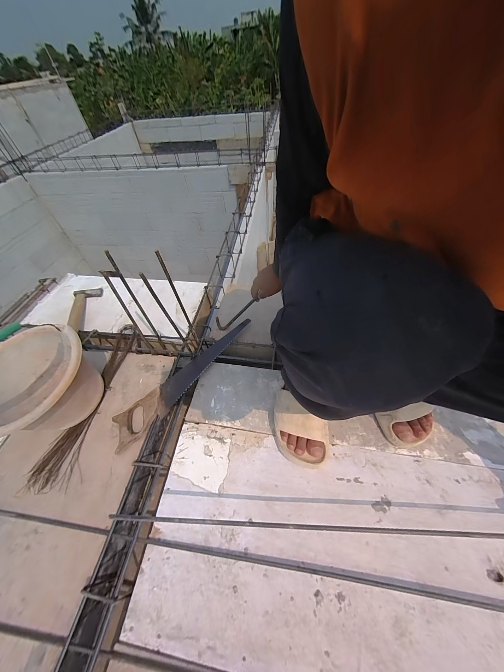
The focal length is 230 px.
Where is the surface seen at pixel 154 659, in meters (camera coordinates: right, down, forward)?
(-0.146, 0.481, 0.344)

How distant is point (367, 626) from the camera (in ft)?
1.17

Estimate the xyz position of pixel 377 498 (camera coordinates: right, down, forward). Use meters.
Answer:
(0.250, 0.323, 0.460)

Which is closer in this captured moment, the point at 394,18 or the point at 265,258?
the point at 394,18

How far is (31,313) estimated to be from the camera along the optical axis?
868 millimetres

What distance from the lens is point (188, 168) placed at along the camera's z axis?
85.56 inches

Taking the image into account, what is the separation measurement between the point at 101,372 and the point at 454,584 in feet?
2.83

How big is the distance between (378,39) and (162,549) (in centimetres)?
65.8

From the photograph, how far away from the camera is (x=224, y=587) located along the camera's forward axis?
0.39 meters

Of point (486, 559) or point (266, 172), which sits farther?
point (266, 172)

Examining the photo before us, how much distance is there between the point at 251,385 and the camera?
62.9 centimetres

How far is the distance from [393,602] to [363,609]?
52mm

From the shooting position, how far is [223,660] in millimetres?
343

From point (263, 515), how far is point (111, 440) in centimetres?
38.4

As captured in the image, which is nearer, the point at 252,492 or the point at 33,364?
the point at 252,492

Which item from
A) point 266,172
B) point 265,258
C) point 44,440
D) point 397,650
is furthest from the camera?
point 266,172

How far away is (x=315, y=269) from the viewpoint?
0.24 meters

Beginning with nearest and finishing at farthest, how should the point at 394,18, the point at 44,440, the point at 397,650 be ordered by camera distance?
the point at 394,18
the point at 397,650
the point at 44,440

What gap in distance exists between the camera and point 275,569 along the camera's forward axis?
0.40 m

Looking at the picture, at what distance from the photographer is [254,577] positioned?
0.40 metres

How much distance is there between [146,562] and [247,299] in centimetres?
70.7

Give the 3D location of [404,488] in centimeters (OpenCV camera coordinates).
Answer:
(31.0, 31.0, 46.9)

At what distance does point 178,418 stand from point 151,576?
326mm
